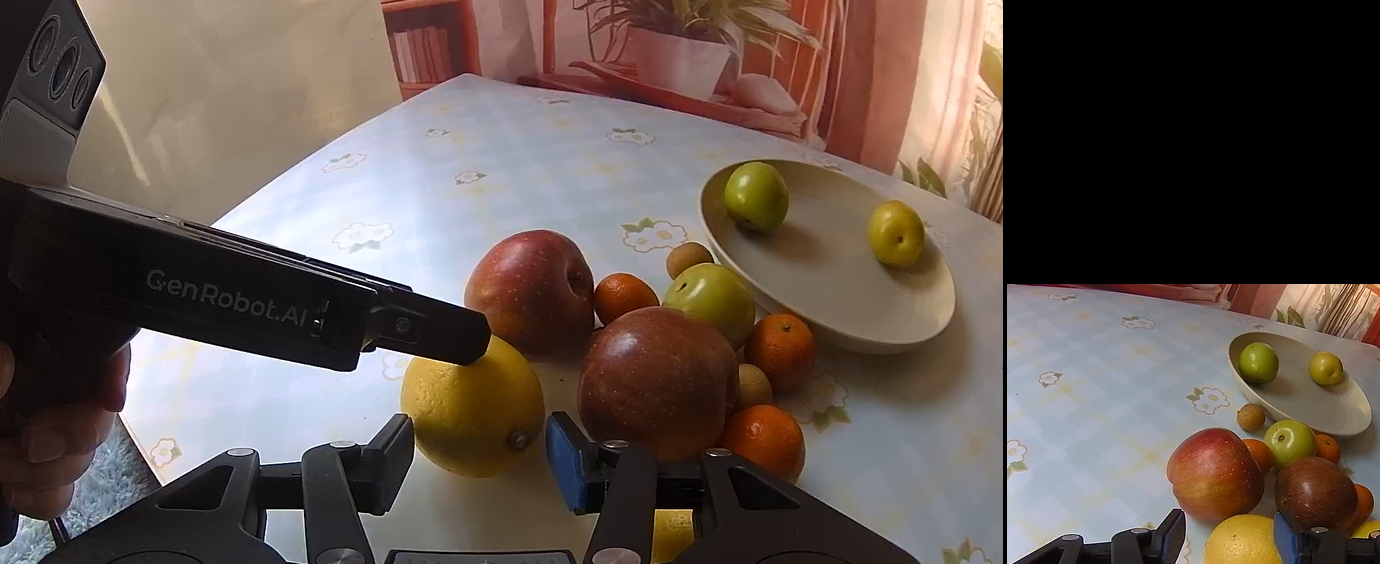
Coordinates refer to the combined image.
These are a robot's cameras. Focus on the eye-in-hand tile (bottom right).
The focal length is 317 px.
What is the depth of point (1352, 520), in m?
0.225
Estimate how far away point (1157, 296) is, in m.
0.569
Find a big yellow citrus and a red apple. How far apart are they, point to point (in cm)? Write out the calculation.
Big yellow citrus: pixel (1241, 557), depth: about 16.7 cm
Red apple: pixel (1214, 475), depth: about 19.8 cm
Difference in the image plane: about 4.6 cm
Depth difference = 19.8 - 16.7 = 3.1 cm
Total distance = sqrt(difference in the image plane^2 + depth difference^2) = sqrt(4.6^2 + 3.1^2) = 5.5 cm
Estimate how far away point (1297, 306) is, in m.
0.688
